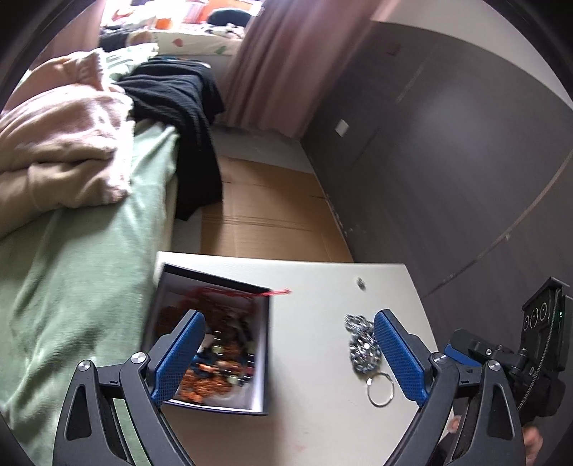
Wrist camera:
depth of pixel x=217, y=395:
15.4cm
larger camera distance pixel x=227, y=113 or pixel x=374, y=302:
pixel x=227, y=113
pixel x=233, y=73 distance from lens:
97.2cm
